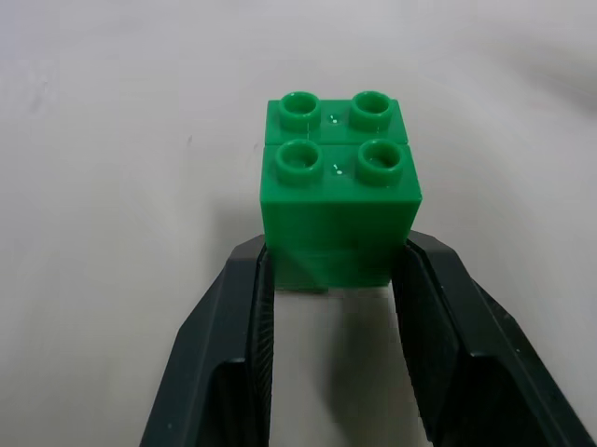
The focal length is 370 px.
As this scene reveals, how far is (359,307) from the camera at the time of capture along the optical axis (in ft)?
0.320

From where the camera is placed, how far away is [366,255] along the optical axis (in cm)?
8.9

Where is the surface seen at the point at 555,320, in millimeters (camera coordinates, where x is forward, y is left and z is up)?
(98, -69, -27)

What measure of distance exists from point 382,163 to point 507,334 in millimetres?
43

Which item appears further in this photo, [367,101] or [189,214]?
[189,214]

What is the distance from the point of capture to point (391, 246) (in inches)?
3.37

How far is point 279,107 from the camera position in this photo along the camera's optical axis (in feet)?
0.291

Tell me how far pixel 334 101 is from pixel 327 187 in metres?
0.030

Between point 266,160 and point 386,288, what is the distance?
56 mm

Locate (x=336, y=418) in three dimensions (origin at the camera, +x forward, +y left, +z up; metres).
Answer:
(0.082, -0.008, -0.044)

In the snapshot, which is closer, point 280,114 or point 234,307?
point 234,307

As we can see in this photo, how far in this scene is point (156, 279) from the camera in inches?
4.14

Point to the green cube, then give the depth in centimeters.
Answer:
(336, 196), 7.7 centimeters

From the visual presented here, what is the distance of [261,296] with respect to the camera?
0.237 feet

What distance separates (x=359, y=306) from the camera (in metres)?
0.098

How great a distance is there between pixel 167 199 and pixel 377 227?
0.260 feet

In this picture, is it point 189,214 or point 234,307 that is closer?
point 234,307

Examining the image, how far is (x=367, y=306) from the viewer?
9.8 cm
